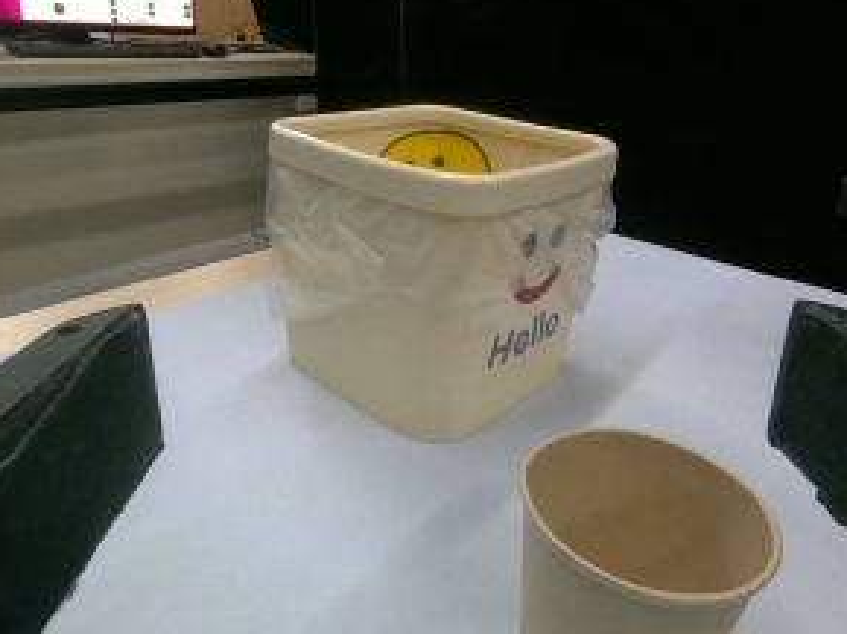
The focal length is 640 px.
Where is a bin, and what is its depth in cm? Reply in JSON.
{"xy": [439, 208], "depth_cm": 27.8}
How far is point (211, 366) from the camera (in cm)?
39.2
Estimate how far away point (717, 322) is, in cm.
49.2
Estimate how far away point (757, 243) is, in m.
1.099
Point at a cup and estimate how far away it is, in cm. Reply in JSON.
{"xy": [652, 556], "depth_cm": 22.2}
